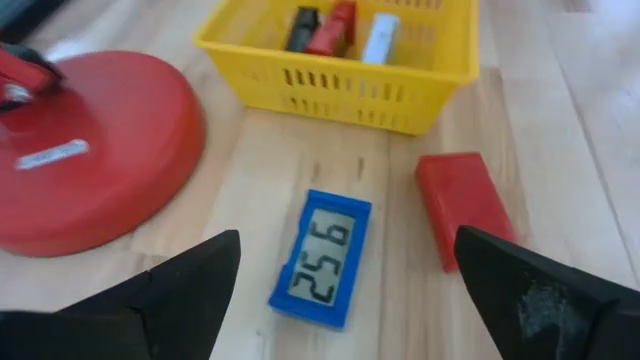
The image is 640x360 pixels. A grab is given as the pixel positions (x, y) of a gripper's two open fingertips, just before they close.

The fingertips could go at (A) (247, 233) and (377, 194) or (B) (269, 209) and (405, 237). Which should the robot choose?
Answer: B

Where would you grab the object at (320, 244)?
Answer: [[271, 246], [381, 274]]

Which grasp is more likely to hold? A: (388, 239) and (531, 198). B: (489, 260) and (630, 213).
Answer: A

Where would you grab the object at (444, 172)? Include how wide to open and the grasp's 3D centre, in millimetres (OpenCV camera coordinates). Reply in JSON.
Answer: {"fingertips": [[407, 216], [510, 204]], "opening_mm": 57, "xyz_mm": [74, 15, 174]}

